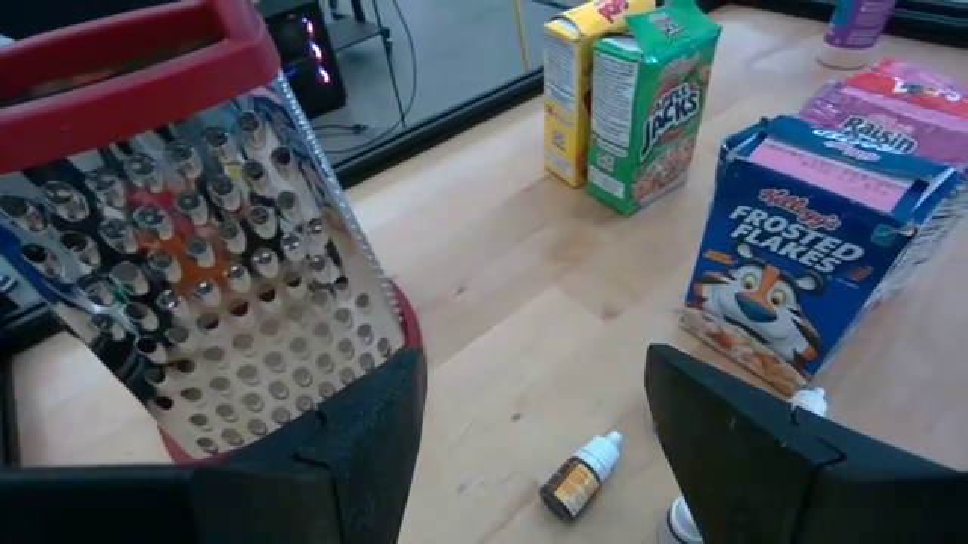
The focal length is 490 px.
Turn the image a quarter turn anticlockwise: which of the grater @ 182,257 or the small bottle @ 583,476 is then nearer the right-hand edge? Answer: the small bottle
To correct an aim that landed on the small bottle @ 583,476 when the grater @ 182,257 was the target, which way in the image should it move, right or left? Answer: left
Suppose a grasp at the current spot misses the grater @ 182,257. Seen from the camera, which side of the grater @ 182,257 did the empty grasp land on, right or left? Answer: right
